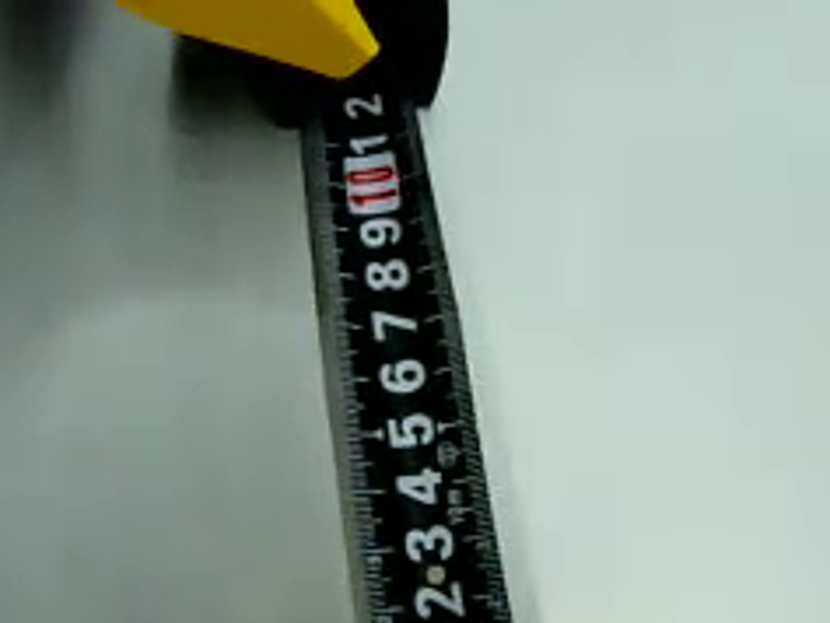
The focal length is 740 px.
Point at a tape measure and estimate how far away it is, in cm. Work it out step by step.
Position in the image: (418, 498)
Edge pixels: (333, 425), (471, 400)
Apparent size = √((471 − 333)² + (425 − 400)²) = 140 px
Real size ≈ 2.3 cm
Distance = focal length × real size / apparent size = 740 × 2.3 / 140 = 12.2 cm
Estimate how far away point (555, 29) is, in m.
0.167
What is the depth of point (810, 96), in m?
0.163
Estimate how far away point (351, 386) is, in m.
0.120
